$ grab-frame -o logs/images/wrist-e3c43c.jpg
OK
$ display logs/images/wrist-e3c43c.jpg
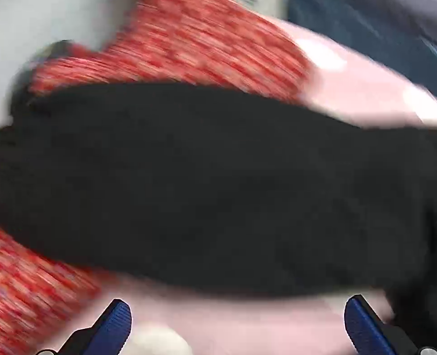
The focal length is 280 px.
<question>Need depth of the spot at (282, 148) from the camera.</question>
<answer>approx. 252 millimetres</answer>
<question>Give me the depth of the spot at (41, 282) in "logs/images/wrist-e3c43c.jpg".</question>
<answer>approx. 185 millimetres</answer>
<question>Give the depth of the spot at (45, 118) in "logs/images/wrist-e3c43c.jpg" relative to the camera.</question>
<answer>approx. 207 millimetres</answer>
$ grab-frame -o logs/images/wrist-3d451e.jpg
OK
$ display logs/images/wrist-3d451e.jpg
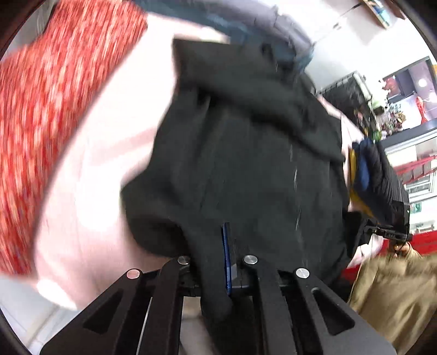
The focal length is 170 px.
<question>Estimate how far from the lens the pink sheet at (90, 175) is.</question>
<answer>approx. 178 millimetres</answer>
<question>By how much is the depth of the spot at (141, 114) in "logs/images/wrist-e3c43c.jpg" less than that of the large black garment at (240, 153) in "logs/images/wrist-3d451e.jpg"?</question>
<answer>60 millimetres</answer>
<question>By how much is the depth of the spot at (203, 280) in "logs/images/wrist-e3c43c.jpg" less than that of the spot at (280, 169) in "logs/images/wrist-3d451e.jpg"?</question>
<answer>110 millimetres</answer>
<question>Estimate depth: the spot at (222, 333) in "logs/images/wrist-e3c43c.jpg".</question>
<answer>approx. 229 millimetres</answer>
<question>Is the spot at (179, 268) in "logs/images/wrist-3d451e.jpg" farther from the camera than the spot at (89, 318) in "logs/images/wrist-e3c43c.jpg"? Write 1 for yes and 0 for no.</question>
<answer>0</answer>
